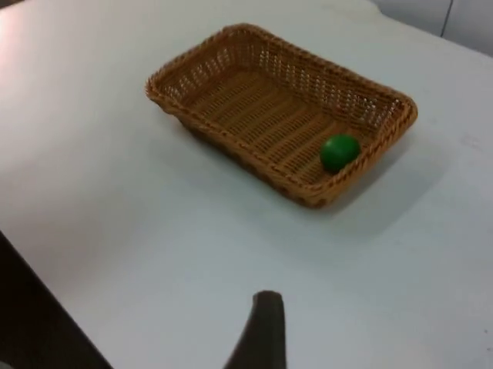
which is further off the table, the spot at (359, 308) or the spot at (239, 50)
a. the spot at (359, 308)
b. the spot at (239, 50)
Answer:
b. the spot at (239, 50)
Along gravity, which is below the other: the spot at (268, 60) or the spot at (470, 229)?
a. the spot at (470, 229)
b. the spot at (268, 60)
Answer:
a. the spot at (470, 229)
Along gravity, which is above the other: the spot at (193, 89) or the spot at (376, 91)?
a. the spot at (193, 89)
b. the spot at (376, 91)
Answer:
b. the spot at (376, 91)
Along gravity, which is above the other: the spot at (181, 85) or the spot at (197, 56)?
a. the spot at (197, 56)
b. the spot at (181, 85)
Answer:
a. the spot at (197, 56)
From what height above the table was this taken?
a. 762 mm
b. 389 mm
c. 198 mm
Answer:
b. 389 mm
